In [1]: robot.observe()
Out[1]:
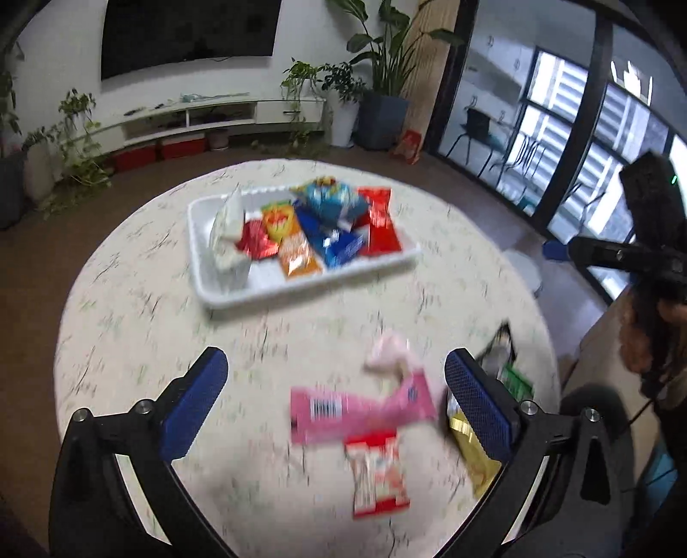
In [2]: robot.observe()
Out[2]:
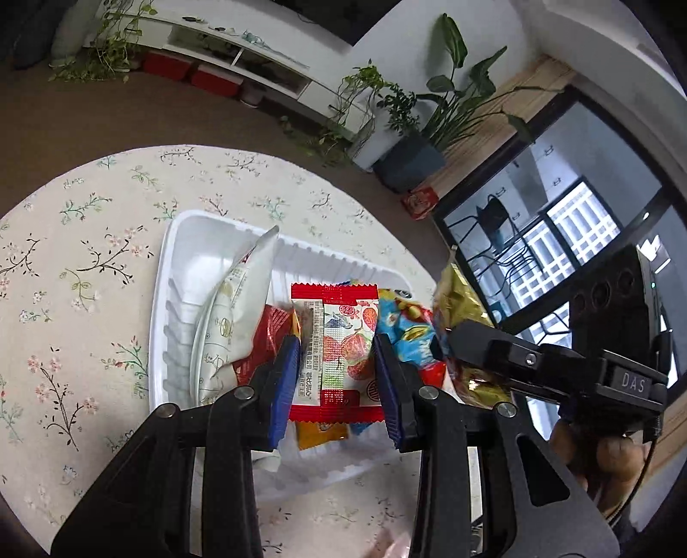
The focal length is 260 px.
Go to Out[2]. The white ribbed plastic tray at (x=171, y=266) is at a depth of 16.4 centimeters.
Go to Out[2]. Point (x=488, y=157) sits 197.9 centimeters from the camera.
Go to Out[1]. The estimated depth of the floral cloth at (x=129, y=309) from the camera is 22.6 centimeters.
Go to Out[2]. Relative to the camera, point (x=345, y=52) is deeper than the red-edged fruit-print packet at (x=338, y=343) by 123.5 centimeters.
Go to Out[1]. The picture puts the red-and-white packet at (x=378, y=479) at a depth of 16.3 centimeters.
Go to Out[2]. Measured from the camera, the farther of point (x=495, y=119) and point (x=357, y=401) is point (x=495, y=119).
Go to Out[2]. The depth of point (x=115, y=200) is 16.9 centimeters.
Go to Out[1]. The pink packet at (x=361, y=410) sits 19.3 centimeters from the camera.
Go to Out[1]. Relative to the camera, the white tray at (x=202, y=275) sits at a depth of 25.0 centimeters.
